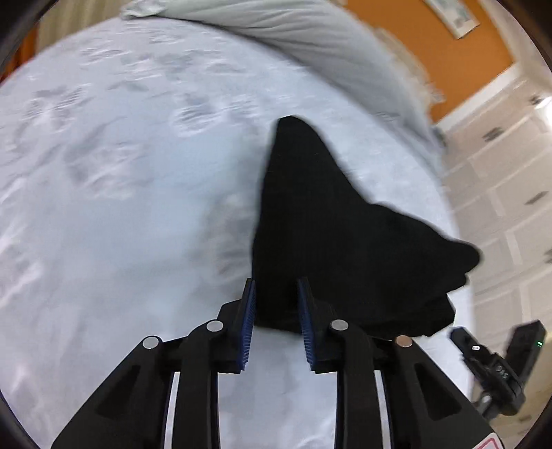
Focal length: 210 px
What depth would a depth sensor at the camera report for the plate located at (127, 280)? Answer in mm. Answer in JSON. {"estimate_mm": null}
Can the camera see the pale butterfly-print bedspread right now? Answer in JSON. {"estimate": true}
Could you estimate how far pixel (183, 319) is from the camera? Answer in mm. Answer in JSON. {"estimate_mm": 138}
